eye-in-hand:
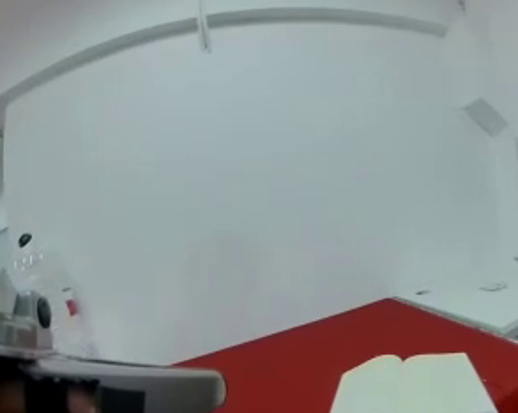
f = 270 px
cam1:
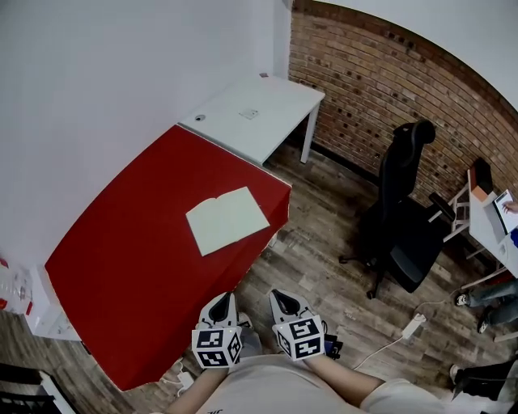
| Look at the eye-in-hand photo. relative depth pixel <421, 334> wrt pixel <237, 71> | -67.2 centimeters |
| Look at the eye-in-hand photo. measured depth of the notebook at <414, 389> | 34.1 centimeters |
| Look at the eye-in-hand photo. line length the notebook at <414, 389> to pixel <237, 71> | 133.6 centimeters |
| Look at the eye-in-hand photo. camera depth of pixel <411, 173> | 112.7 centimeters |
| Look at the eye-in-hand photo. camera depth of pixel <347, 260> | 105.5 centimeters |
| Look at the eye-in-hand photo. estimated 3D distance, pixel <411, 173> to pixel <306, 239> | 58.3 centimeters |
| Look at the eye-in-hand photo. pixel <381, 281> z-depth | 103.2 centimeters |
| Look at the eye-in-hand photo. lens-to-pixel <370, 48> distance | 126.9 centimeters |
